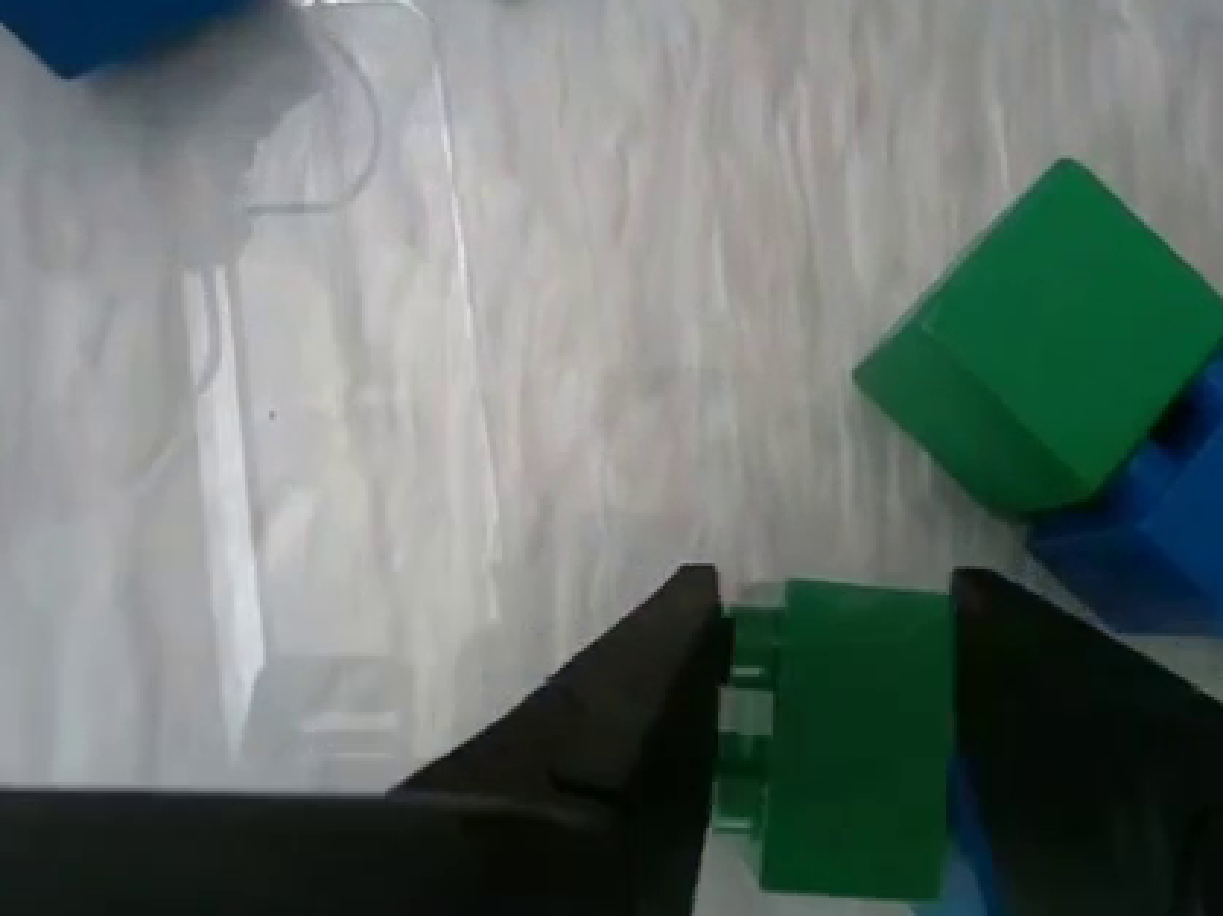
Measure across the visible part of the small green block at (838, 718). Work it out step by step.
True size ≈ 3.1 cm
Edge pixels: (825, 894), (848, 585)
Apparent size = √((848 - 825)² + (894 - 585)²) = 310 px
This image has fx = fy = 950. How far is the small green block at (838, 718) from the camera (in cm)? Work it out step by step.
Distance from the camera = focal length · true size / apparent size = 950 · 3.1 / 310 = 9.5 cm
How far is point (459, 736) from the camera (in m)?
0.124
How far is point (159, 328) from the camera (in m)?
0.126
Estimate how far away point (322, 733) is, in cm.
12.2
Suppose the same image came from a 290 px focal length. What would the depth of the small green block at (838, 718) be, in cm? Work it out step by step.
Distance from the camera = focal length · true size / apparent size = 290 · 3.1 / 310 = 2.9 cm
